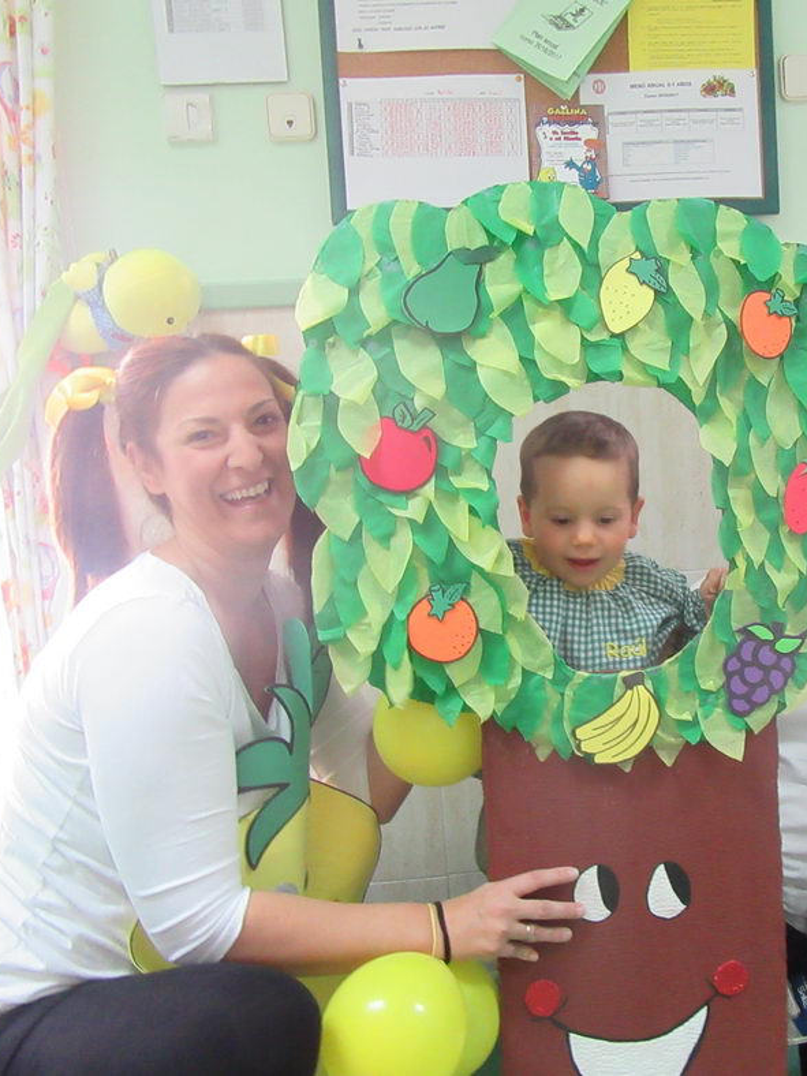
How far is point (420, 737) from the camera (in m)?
1.075
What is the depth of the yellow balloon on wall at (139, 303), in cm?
142.4
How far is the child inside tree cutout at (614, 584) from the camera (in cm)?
114.1
